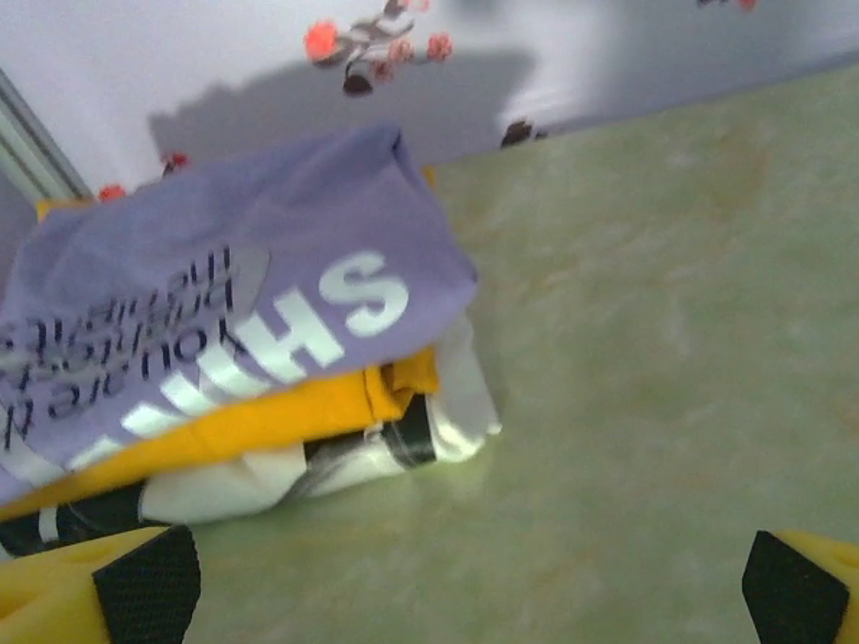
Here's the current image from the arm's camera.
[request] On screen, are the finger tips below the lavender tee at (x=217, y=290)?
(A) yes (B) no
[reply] A
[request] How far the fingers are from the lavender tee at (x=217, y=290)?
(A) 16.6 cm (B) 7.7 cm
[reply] A
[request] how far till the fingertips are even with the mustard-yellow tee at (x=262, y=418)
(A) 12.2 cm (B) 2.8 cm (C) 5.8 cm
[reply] A
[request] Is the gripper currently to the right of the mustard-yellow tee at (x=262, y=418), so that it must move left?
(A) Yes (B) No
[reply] A
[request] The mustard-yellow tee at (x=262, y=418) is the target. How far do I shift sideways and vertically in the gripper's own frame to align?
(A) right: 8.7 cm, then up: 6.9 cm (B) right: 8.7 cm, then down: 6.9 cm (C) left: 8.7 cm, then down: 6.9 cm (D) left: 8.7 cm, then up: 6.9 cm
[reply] C
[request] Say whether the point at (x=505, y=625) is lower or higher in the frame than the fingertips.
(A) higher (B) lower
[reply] B
